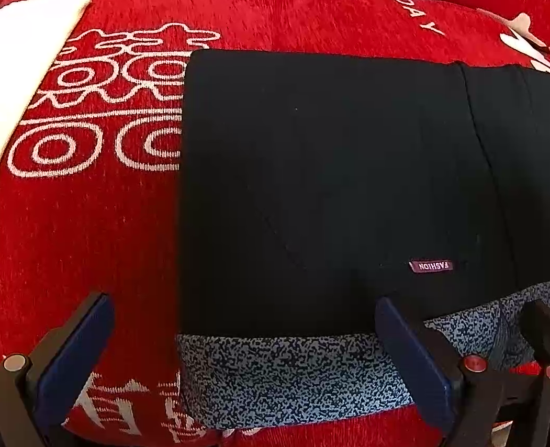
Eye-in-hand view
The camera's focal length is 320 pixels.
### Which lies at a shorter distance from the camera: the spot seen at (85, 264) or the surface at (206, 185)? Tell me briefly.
Closer: the surface at (206, 185)

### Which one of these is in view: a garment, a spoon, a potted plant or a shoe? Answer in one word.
Garment

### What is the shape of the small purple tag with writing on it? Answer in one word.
Rectangular

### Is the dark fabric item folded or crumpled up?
Folded and lying flat

